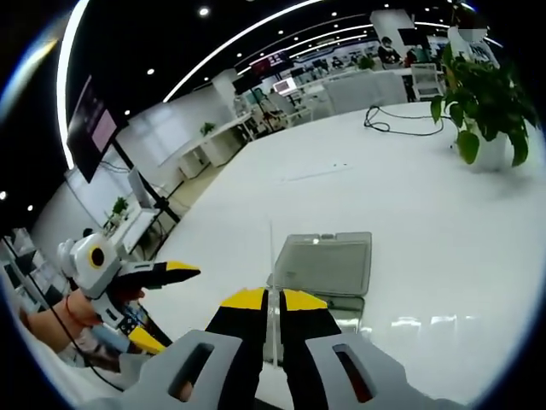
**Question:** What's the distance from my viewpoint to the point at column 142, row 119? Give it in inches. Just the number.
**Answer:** 146.8

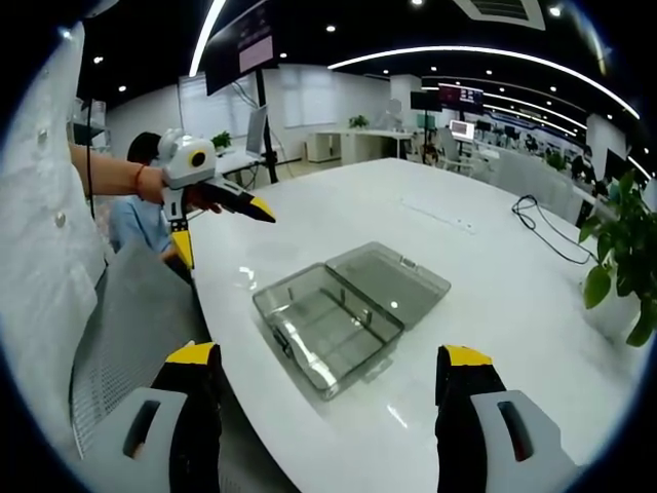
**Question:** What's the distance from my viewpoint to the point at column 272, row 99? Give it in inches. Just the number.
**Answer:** 160.5

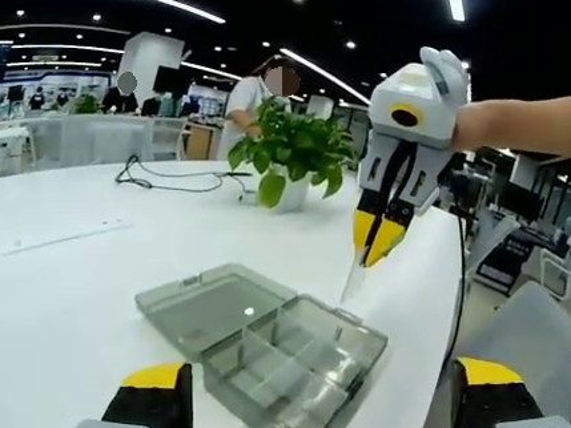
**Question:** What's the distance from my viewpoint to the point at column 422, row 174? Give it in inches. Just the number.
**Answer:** 9.2

